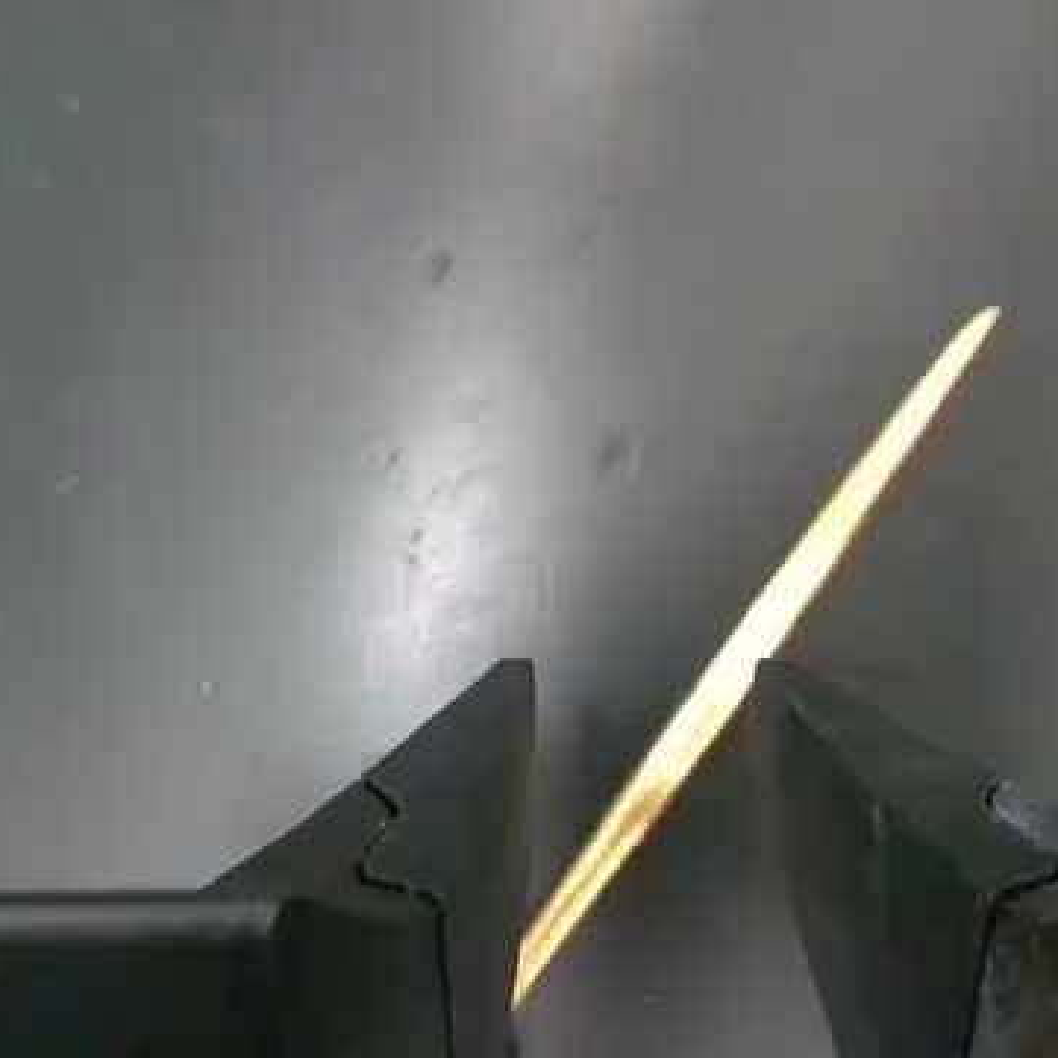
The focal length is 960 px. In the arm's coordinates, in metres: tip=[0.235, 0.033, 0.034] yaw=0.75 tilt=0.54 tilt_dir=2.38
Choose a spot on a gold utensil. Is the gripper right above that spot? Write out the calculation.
Gold utensil: at (768, 636)
Where the gripper would land: (634, 708)
Offset right in the image ≈ 0.022 m
Offset up in the image ≈ 0.011 m
Image right, in the arm's axes = (cos(yaw), sin(yaw)) = (cos(0.75), sin(0.75)) = (0.732, 0.682)
Image up, in the arm's axes = (-sin(yaw), cos(yaw)) = (-0.682, 0.732)
Move = offset right × image right + offset up × image up = 0.022 × (0.732, 0.682) + 0.011 × (-0.682, 0.732) = (0.009, 0.023) m
New position = tip + move = (0.235, 0.033) + (0.009, 0.023) = (0.244, 0.056) m
Distance to move = √(0.009² + 0.023²) = 0.025 m
Lined up (within 0.02 m)? 0.025 ≥ 0.02, so no
